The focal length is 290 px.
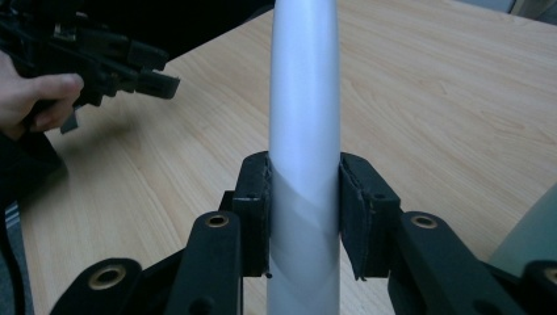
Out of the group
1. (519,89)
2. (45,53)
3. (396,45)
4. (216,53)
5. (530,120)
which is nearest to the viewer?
(45,53)

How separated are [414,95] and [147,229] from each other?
293 millimetres

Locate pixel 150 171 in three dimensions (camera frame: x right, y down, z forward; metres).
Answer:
(-0.128, 0.013, 0.287)

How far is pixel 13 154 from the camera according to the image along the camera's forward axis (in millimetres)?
244

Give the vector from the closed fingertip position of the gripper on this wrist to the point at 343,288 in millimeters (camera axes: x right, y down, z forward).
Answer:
(37, 82, 84)

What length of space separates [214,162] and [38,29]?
174 millimetres

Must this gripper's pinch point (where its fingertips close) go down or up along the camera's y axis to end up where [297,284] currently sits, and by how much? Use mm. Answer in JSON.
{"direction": "down", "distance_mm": 32}

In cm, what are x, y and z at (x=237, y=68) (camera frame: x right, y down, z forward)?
(-5.3, -11.9, 37.9)

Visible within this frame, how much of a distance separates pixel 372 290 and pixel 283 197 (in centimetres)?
14.1

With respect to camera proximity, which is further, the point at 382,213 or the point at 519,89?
the point at 519,89

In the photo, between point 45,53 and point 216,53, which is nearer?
point 45,53

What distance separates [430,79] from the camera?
312mm

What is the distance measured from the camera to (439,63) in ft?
1.071

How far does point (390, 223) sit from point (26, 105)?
0.290 m

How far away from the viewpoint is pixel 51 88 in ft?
0.746

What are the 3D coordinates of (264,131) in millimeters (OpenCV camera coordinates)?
(-13, -28, 299)

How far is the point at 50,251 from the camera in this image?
24.7cm

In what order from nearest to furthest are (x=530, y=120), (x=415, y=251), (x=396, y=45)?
1. (x=415, y=251)
2. (x=530, y=120)
3. (x=396, y=45)

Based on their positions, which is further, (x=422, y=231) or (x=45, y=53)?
(x=45, y=53)

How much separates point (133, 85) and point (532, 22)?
0.464 metres

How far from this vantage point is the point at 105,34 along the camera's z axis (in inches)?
10.92

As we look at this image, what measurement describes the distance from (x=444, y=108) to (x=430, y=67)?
0.068 m

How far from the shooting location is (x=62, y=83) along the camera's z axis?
0.229 metres

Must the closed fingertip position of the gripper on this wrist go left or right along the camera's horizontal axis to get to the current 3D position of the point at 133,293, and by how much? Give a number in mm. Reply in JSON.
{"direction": "left", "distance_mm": 37}

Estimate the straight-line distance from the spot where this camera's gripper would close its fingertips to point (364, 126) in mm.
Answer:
192

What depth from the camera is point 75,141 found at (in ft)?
1.097

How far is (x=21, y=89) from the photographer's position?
22.3cm
